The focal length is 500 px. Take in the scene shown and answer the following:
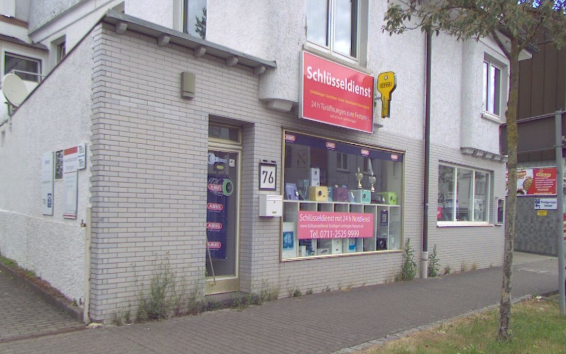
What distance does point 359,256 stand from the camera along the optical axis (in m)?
9.51

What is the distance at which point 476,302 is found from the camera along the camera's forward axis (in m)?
8.38

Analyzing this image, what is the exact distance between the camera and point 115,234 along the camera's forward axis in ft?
18.8

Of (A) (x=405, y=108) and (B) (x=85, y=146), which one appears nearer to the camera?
(B) (x=85, y=146)

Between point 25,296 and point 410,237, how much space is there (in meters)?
7.60

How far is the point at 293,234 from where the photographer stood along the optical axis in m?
8.22

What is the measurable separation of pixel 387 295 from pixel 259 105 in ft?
12.3

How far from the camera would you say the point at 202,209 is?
674cm

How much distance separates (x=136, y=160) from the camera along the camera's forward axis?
5938 millimetres

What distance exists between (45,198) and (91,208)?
2.09 meters

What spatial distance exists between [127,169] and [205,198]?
1.26 metres

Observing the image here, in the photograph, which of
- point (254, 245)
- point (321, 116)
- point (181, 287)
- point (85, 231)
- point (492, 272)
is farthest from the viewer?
point (492, 272)

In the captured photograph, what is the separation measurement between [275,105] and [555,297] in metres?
5.95

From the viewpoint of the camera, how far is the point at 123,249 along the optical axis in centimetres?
579

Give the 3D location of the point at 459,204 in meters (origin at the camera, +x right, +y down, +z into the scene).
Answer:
(4.74, 0.73, 13.91)

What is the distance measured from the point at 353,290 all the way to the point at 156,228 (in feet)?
13.3

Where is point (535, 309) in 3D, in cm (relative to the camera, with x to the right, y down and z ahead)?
(386, 197, 787)

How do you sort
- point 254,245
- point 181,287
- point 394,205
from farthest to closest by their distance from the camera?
point 394,205 → point 254,245 → point 181,287

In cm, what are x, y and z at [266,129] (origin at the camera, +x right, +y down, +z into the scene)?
(-26, -69, 772)

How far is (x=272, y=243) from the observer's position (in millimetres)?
7762

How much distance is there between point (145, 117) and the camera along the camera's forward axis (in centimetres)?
607

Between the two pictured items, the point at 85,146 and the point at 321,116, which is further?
the point at 321,116

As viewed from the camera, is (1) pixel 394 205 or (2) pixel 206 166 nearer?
(2) pixel 206 166
